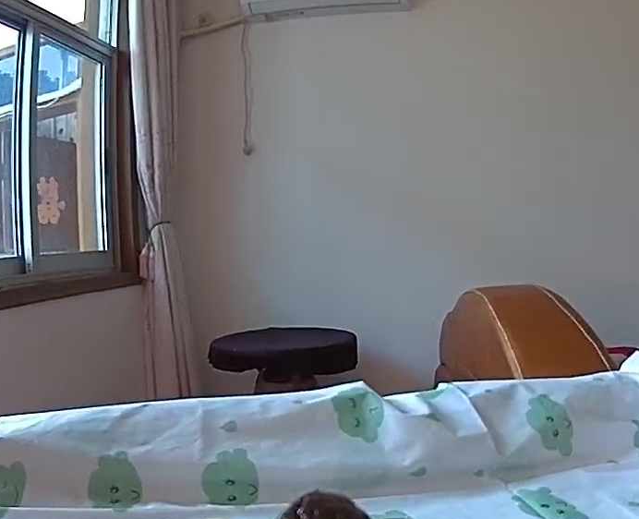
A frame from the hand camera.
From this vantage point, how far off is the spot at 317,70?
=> 2.63 metres
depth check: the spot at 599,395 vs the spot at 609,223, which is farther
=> the spot at 609,223
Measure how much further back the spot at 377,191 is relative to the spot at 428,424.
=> 2.14 metres
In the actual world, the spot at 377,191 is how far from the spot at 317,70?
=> 0.66 metres
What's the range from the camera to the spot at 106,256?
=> 2.28 metres
